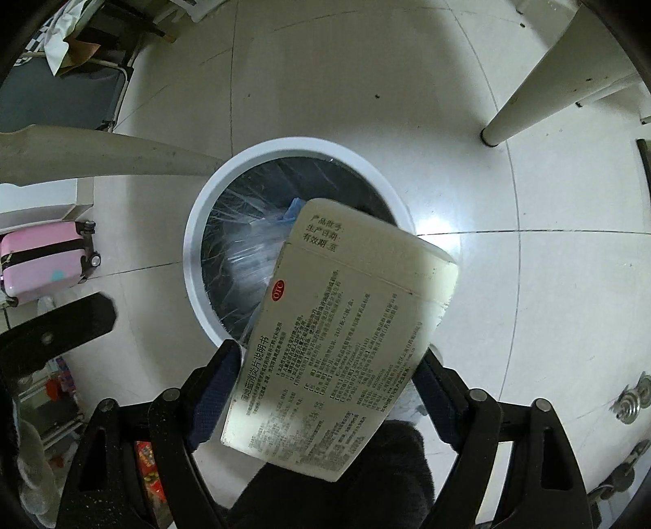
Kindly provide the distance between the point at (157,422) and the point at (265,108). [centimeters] 56.8
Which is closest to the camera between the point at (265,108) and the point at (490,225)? point at (490,225)
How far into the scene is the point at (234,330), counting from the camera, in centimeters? 27.4
